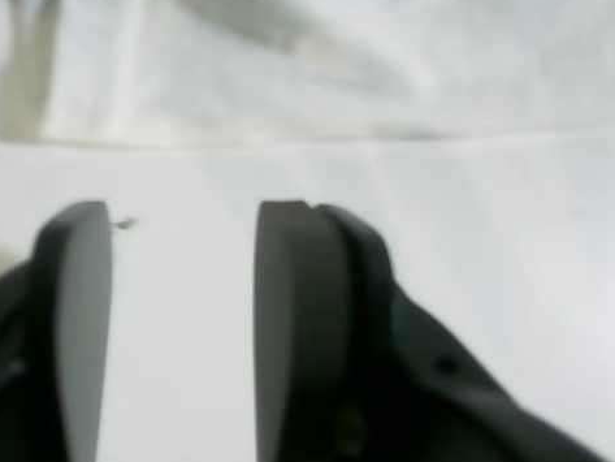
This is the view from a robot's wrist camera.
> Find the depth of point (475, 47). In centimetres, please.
18.2 centimetres
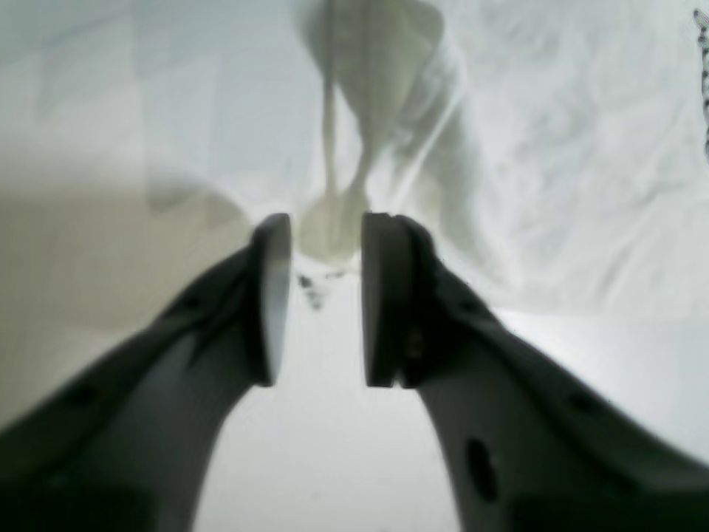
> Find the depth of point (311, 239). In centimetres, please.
14.9 centimetres
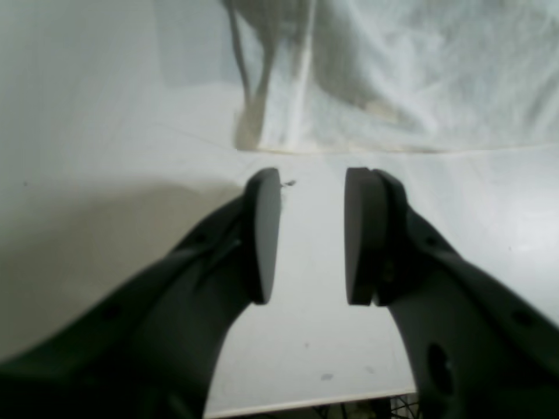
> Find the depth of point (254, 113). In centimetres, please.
15.9 centimetres
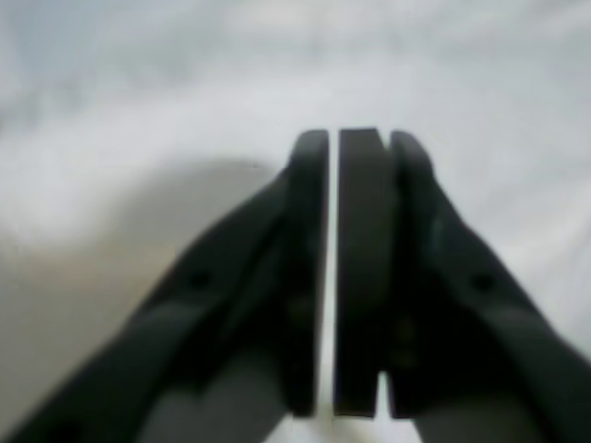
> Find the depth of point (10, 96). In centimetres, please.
18.9 centimetres
